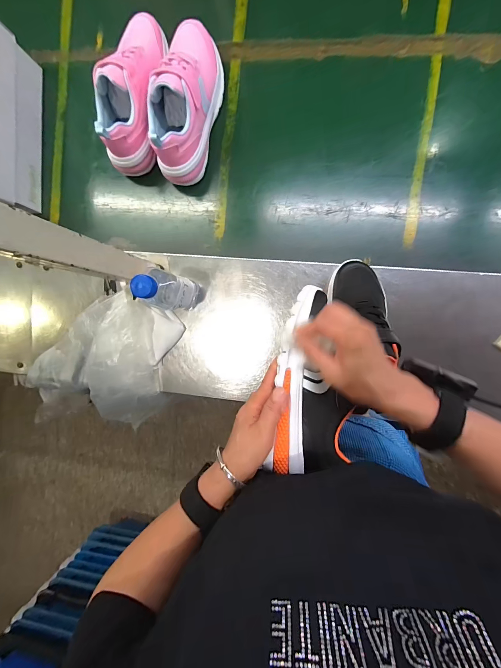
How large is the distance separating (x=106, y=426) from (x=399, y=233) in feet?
4.424

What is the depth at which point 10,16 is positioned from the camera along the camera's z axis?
702 millimetres

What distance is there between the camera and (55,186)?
0.578m

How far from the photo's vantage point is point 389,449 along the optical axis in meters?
0.385

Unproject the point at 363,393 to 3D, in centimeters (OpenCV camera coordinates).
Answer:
(10.8, 5.7, 27.0)

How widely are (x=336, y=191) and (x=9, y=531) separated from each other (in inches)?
87.14

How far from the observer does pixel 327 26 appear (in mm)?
509

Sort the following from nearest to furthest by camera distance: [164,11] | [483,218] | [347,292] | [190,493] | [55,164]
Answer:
[190,493]
[347,292]
[483,218]
[55,164]
[164,11]

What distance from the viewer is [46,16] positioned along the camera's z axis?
2.309 feet

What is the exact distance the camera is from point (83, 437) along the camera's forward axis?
4.273 feet

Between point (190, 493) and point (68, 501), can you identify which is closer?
point (190, 493)

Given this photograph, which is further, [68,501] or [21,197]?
[68,501]

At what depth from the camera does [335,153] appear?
1.713 feet

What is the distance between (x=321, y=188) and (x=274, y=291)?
0.206 meters

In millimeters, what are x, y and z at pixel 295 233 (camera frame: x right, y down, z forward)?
(83, -187, 527)

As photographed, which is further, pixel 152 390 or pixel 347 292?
pixel 152 390

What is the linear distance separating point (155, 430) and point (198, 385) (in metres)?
0.899

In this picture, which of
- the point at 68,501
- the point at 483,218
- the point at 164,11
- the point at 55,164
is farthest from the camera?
the point at 68,501

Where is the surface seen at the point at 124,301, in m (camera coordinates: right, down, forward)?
(-0.218, -0.056, 0.490)

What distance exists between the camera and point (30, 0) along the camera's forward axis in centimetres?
67.5

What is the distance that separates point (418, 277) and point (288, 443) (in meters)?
0.360

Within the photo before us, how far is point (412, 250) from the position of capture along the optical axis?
0.503 metres

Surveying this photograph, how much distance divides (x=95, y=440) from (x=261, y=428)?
4.285ft
